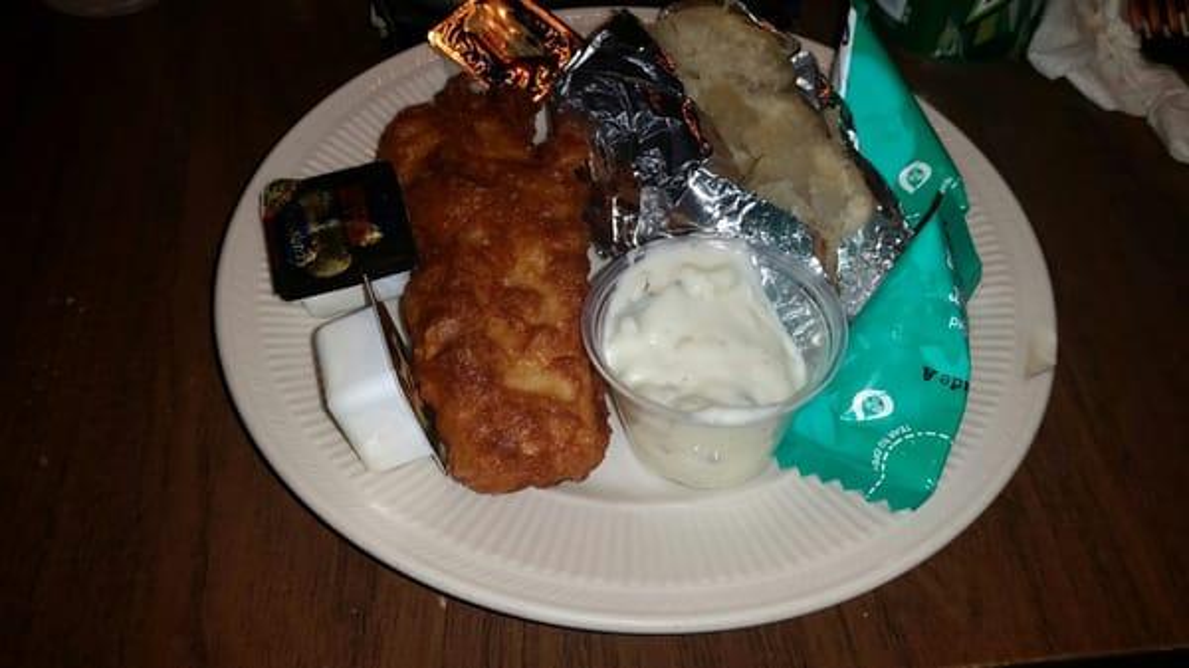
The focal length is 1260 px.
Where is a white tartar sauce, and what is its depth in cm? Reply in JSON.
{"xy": [700, 332], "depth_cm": 35.1}
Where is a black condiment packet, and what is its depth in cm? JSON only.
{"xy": [335, 230], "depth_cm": 37.5}
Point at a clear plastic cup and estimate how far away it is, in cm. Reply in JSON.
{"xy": [722, 427], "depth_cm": 33.5}
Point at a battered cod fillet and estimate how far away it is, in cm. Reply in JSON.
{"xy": [498, 286], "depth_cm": 36.4}
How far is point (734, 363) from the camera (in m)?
0.35
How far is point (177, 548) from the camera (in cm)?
34.9
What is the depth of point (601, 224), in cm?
40.7
